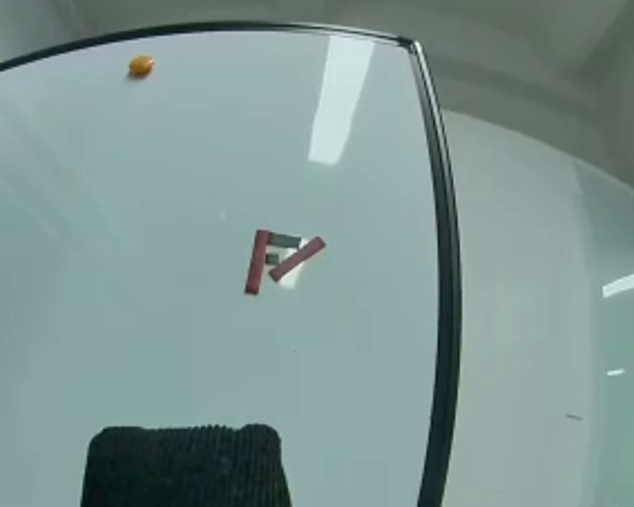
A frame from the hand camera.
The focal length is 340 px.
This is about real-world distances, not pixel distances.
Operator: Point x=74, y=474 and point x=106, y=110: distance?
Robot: 37.9 cm
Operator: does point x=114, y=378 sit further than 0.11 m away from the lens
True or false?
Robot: true
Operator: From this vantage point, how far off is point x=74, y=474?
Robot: 17.6 cm
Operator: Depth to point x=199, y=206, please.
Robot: 29.6 cm
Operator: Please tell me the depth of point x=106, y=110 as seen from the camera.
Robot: 33.9 cm
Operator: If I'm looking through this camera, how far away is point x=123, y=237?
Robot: 27.3 cm
